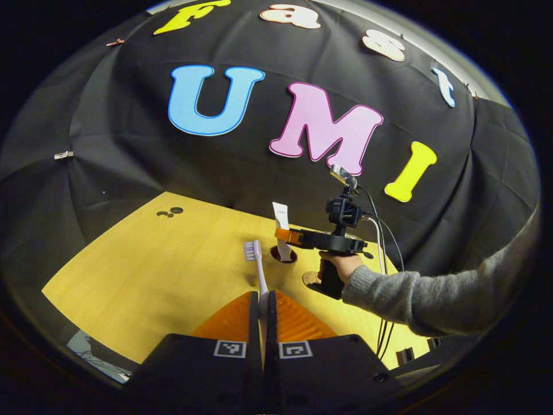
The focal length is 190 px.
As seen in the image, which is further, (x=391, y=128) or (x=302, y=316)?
(x=391, y=128)

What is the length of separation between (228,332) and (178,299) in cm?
33.7

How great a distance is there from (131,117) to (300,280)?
89.9 cm

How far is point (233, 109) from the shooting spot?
0.52 m

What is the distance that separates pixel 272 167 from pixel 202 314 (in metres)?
0.56

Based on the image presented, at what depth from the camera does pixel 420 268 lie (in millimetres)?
778

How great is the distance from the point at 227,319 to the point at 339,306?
45.8 cm

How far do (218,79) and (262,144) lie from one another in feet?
1.03

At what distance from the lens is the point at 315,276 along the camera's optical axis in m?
0.53

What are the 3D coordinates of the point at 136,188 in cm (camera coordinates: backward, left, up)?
(-62.2, 59.9, 9.8)

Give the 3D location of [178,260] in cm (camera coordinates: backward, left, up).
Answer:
(-42.0, 25.7, -15.9)

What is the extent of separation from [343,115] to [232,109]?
14.64 inches

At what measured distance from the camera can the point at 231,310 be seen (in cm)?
10.0

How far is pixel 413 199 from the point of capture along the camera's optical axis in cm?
69.8

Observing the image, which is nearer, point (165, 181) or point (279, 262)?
point (279, 262)

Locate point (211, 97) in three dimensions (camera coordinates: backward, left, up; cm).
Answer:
(-48.5, 20.8, 41.8)

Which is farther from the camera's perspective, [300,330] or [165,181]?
[165,181]

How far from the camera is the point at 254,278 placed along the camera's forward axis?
0.45m

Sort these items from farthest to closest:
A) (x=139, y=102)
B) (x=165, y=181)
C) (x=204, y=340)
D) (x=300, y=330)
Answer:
(x=165, y=181) > (x=139, y=102) > (x=300, y=330) > (x=204, y=340)

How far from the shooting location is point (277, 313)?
101 mm

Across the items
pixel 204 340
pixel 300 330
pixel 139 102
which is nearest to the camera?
pixel 204 340

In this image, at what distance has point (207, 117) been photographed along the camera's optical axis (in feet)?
1.72

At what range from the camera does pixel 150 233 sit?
0.47 meters
